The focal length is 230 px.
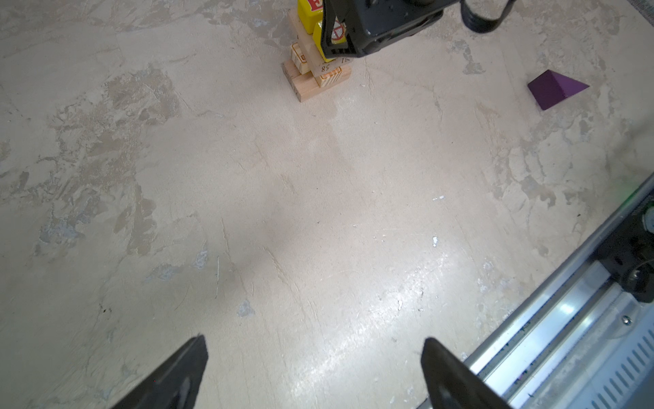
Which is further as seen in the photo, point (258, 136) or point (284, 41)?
point (284, 41)

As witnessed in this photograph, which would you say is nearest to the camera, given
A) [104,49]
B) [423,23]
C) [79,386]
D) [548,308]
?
[423,23]

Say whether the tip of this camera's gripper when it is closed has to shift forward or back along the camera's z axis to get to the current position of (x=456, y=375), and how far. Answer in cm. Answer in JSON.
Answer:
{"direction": "back", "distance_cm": 1.8}

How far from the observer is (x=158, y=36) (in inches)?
11.92

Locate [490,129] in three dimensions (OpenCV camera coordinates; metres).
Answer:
(0.238, -0.085, 0.308)

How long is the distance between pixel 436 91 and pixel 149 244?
1.305 ft

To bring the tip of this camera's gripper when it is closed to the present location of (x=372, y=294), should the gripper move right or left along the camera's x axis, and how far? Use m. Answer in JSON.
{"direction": "right", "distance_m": 0.065}

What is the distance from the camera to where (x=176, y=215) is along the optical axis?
259mm

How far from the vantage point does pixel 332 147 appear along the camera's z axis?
28.7cm

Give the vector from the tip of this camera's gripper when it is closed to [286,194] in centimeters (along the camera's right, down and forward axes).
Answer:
(-3.2, -5.4, 17.8)

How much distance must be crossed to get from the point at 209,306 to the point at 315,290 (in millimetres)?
112

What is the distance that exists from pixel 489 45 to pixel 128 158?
508mm

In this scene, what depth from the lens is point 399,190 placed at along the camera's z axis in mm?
282

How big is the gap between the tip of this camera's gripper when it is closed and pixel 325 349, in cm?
17.8

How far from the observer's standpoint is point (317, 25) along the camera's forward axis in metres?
0.227

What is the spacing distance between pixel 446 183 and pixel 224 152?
275mm

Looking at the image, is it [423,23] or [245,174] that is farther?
[245,174]

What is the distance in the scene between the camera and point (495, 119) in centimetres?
31.1

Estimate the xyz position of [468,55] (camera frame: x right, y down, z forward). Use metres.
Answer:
(0.222, -0.191, 0.329)

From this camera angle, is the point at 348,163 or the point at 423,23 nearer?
the point at 423,23

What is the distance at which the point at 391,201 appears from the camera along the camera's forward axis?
0.278 meters

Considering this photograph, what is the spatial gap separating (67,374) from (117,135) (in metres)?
0.236

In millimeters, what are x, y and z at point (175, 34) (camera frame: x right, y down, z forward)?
(-184, -203, 305)

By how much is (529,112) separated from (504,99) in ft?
0.124

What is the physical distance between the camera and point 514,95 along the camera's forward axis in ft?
1.054

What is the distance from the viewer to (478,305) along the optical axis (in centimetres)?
26.1

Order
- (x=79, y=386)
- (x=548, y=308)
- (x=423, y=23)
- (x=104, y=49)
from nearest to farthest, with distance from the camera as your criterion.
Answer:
(x=423, y=23)
(x=79, y=386)
(x=548, y=308)
(x=104, y=49)
